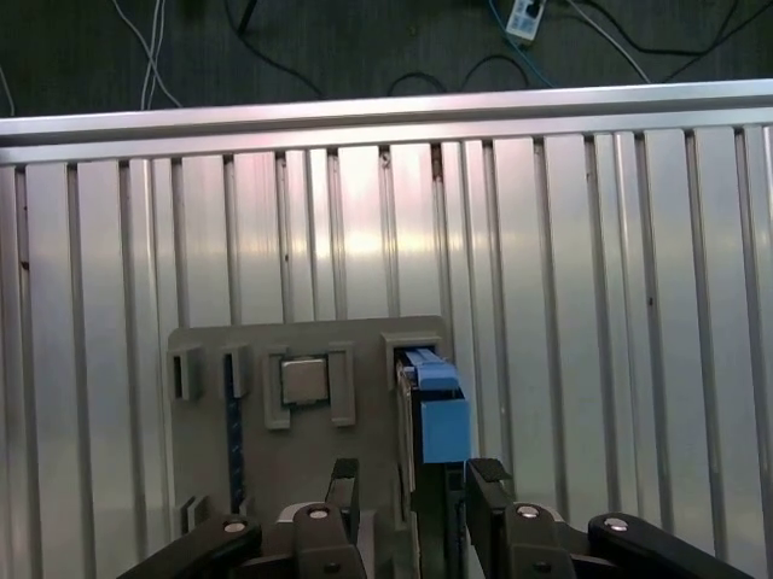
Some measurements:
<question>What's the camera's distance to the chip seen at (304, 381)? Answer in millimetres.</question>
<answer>I'd say 345 millimetres.</answer>
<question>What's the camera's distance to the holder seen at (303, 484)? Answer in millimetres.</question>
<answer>I'd say 351 millimetres.</answer>
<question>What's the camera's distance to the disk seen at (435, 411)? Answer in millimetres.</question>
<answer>I'd say 204 millimetres.</answer>
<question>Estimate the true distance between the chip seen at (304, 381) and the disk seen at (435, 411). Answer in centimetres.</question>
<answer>About 16 centimetres apart.</answer>
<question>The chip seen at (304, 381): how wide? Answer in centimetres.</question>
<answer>About 3 centimetres.</answer>
